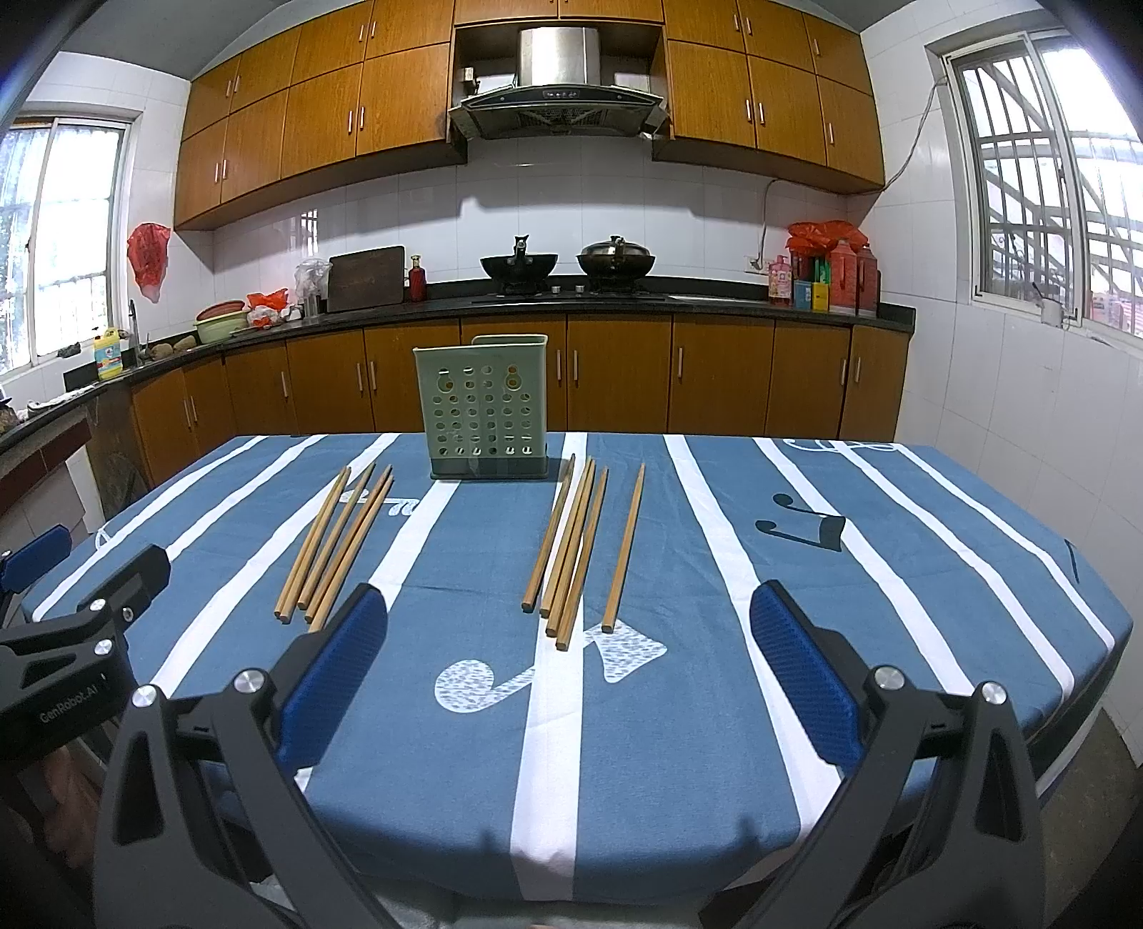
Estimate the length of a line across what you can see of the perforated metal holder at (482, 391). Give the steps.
True span ≈ 12.8 cm
Opposite edges: (422, 407), (545, 406)
Apparent span = √((545 - 422)² + (407 - 406)²) = 123 px
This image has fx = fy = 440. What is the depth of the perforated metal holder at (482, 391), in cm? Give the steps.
Depth = focal length · true span / apparent span = 440 · 12.8 / 123 = 45.8 cm
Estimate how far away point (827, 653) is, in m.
0.073
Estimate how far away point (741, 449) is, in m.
0.545
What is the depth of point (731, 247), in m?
1.865
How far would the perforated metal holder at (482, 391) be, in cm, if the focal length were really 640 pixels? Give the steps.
Depth = focal length · true span / apparent span = 640 · 12.8 / 123 = 66.6 cm
